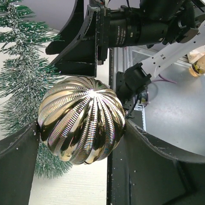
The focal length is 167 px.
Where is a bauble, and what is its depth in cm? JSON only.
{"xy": [82, 119], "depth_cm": 12.4}
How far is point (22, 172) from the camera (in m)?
0.098
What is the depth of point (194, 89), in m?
0.778
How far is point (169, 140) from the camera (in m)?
0.612
